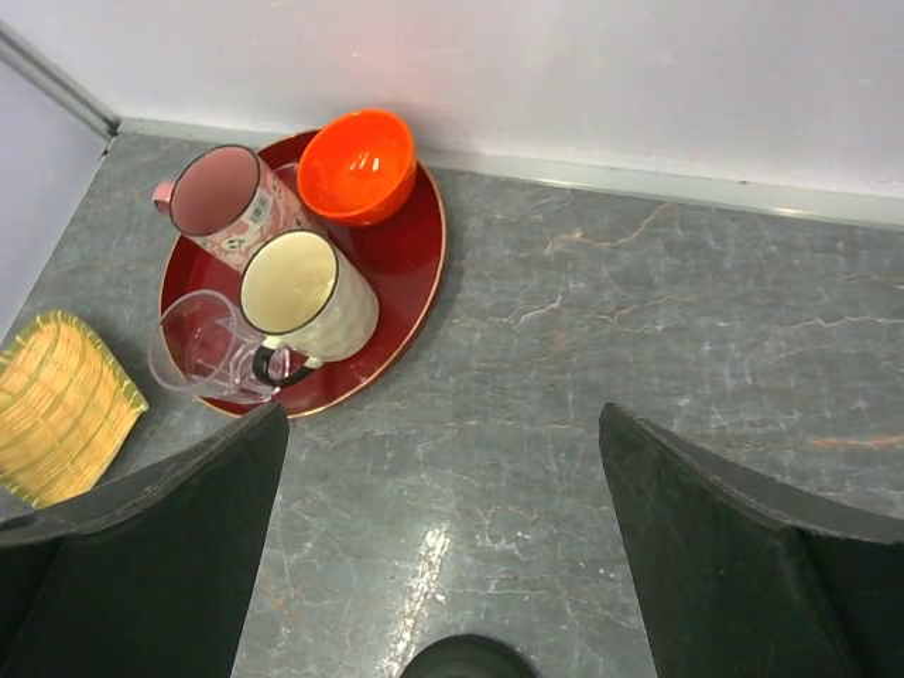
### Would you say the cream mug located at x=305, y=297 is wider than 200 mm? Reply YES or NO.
NO.

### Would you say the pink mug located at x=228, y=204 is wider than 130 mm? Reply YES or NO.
NO.

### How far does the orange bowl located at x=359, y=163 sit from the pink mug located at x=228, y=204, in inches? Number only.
5.3

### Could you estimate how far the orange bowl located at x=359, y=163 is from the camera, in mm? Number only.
512

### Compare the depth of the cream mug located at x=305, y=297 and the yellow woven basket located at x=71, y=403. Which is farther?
yellow woven basket

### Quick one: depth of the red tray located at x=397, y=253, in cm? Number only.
50.6

